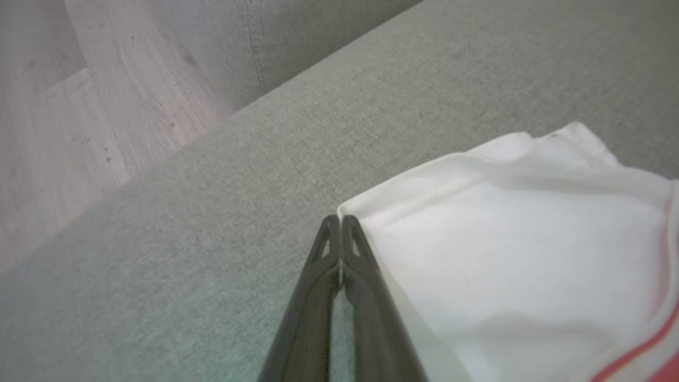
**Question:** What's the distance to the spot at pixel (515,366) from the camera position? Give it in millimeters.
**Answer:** 85 millimeters

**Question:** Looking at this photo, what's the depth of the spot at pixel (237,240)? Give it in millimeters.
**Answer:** 117 millimeters

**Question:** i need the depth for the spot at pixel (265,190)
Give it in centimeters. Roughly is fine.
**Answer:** 13 centimeters

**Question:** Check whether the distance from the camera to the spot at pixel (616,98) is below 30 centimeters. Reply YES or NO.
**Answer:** YES

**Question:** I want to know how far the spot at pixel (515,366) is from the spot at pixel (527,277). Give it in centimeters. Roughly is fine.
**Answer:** 3 centimeters

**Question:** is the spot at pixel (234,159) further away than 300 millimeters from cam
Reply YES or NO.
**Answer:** NO

